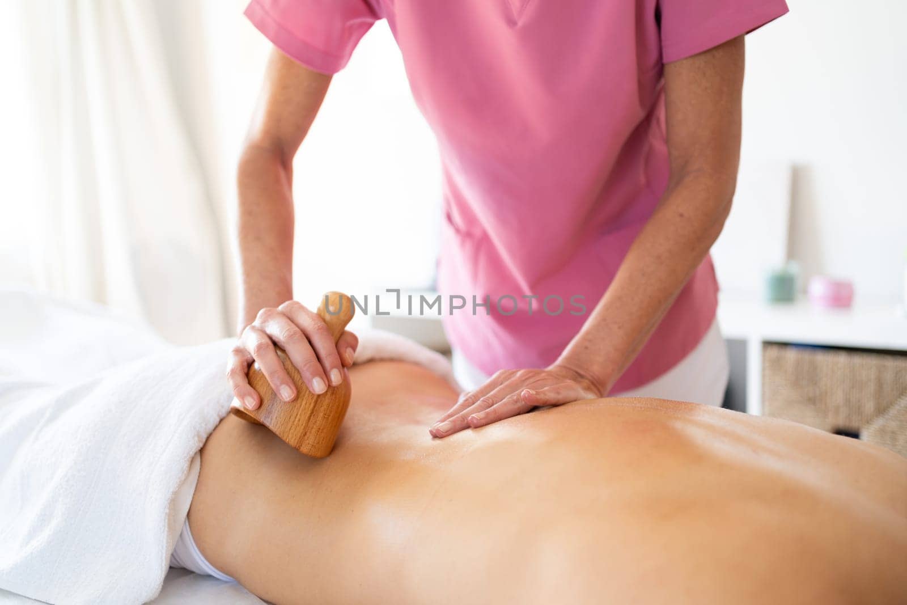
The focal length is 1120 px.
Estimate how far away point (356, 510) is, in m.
1.034
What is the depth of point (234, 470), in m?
1.120
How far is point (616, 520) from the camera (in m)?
0.889
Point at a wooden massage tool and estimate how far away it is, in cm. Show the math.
Position in the image: (306, 406)
Edge pixels: (287, 441), (343, 294)
Size in the image = √((343 - 287)² + (441 - 294)²) = 157 px
Actual size ≈ 15.0 cm
Distance from the camera = focal length × actual size / size in the image = 1120 × 15.0 / 157 = 107.0 cm
